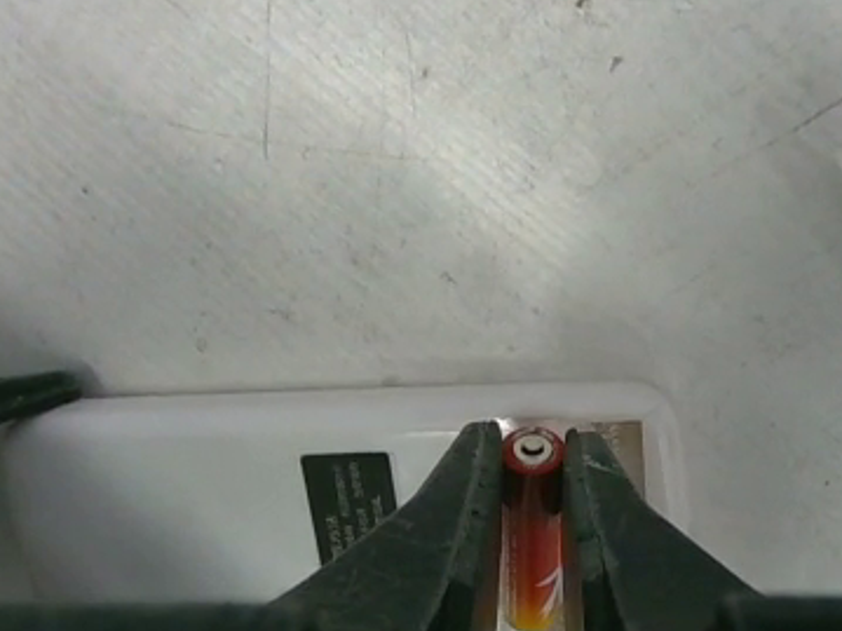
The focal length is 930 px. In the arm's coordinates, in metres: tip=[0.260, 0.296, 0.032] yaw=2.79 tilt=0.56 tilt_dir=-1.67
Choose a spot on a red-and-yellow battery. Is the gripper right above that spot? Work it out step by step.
Red-and-yellow battery: pixel (531, 453)
Spot straight below the gripper: (530, 450)
Gap right in the picture ≈ 0.000 m
Gap up in the picture ≈ 0.002 m
Picture right, in the arm's axes = (cos(yaw), sin(yaw)) = (cos(2.79), sin(2.79)) = (-0.939, 0.344)
Picture up, in the arm's axes = (-sin(yaw), cos(yaw)) = (-0.344, -0.939)
Move = gap right × picture right + gap up × picture up = 0.000 × (-0.939, 0.344) + 0.002 × (-0.344, -0.939) = (-0.001, -0.002) m
New position = tip + move = (0.260, 0.296) + (-0.001, -0.002) = (0.259, 0.294) m
Distance to move = √((-0.001)² + (-0.002)²) = 0.002 m
Lined up (within 0.02 m)? 0.002 < 0.02, so yes
